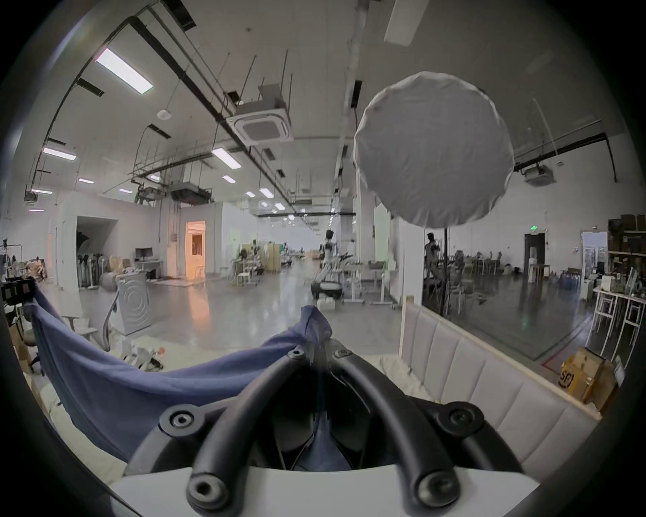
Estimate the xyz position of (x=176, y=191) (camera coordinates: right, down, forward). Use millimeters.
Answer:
(-5254, -2433, 5261)

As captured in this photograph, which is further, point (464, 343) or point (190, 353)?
point (190, 353)

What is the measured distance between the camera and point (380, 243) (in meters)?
4.20

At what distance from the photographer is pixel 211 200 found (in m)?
6.70

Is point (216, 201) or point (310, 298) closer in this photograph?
point (310, 298)

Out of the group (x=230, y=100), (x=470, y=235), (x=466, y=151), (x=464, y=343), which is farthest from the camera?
(x=470, y=235)

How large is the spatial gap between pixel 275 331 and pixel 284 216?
588.7 centimetres

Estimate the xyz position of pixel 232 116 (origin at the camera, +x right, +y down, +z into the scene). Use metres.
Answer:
(-1.489, -2.326, 2.339)

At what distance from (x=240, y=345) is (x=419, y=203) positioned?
2.40 m

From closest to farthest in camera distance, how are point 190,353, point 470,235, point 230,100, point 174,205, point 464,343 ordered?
point 464,343 → point 190,353 → point 230,100 → point 174,205 → point 470,235

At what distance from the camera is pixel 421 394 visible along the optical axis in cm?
64.3

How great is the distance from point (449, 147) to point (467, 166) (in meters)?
0.13

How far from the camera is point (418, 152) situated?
75.0 centimetres

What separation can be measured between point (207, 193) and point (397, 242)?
276.62 inches

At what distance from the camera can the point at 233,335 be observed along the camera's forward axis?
2.36 meters

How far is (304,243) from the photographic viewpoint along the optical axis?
7826 millimetres

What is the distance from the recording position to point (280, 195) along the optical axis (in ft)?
25.28

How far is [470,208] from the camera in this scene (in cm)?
79.2

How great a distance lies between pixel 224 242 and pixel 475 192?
24.492ft

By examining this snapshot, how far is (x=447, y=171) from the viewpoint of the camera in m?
0.73

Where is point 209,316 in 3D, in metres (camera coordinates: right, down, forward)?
(-2.045, 1.044, 2.965)

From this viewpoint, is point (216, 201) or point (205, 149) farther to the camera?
point (216, 201)

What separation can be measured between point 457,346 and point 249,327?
277.9cm
